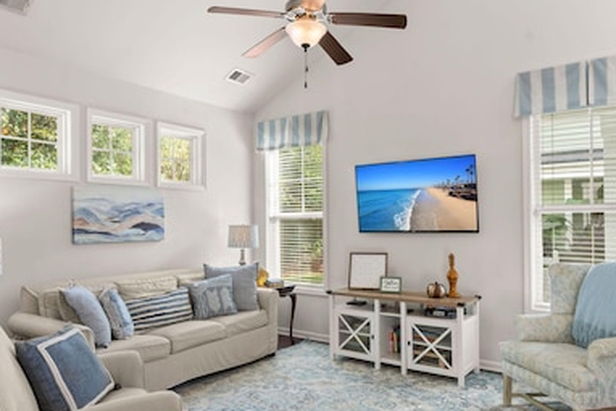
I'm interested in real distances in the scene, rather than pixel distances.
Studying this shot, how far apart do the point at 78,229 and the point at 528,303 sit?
12.7 ft

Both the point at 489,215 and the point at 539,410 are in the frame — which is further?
the point at 489,215

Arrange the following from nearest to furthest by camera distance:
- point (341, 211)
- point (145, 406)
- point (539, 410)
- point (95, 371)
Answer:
point (145, 406) < point (95, 371) < point (539, 410) < point (341, 211)

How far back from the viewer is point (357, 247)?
17.3ft

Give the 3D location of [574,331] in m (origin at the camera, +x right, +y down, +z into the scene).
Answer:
(1.83, 0.87, 3.49)

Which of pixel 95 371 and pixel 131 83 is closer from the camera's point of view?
pixel 95 371

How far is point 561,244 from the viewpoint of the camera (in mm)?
4204

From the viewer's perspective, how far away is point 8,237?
3850 millimetres

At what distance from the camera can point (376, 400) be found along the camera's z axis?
3649 millimetres

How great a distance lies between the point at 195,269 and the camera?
502 cm

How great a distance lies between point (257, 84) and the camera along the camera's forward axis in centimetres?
566

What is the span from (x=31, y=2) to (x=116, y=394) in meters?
2.86

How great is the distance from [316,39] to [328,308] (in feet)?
11.1

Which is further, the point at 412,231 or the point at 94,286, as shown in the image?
the point at 412,231

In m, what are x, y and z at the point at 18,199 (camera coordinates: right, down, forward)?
(-2.31, -0.05, 3.94)

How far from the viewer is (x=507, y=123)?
441 cm

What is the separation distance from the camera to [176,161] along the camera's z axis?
17.6ft

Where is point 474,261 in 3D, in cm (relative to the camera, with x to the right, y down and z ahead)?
(149, 51, 454)

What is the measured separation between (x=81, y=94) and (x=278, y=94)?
229cm

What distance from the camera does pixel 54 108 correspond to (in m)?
4.25

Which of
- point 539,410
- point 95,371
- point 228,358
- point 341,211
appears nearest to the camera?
point 95,371

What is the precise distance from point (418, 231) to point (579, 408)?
220 cm

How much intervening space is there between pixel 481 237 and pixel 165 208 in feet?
9.99
